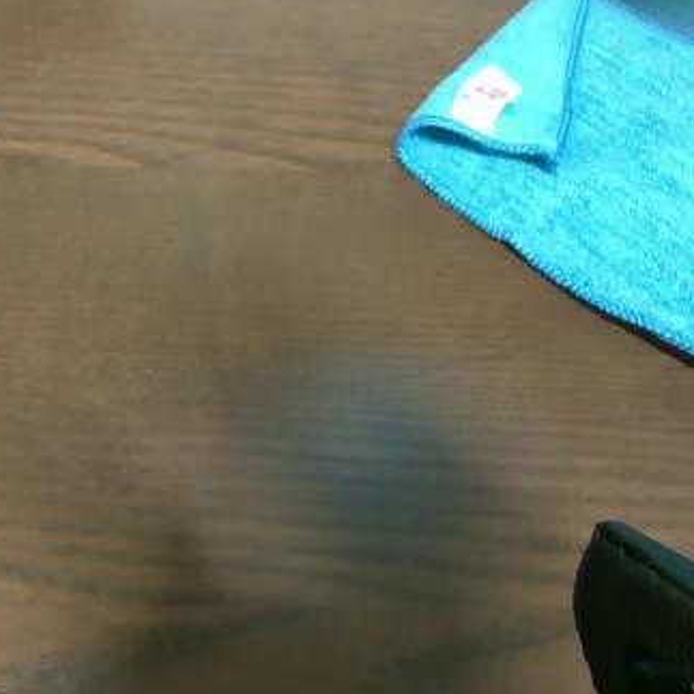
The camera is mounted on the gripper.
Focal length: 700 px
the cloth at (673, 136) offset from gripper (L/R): right: 19 cm
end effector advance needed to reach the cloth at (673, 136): 25 cm
